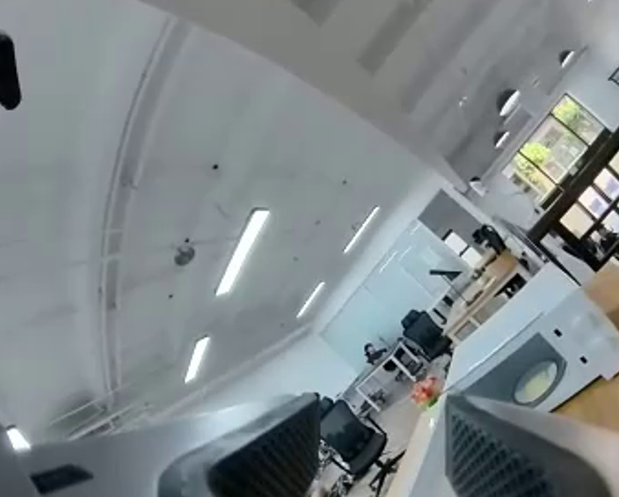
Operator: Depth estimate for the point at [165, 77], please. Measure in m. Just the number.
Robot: 1.97
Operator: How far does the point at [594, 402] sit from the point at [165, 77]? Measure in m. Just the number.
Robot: 2.94
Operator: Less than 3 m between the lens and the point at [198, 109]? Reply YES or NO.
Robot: YES.
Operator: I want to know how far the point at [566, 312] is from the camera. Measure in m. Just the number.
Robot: 0.41
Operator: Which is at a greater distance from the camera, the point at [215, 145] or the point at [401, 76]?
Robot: point at [401, 76]
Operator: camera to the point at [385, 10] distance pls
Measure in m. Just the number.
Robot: 2.50
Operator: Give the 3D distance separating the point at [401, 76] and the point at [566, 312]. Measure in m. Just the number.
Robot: 4.12
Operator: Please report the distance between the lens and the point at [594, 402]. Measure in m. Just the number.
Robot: 0.36
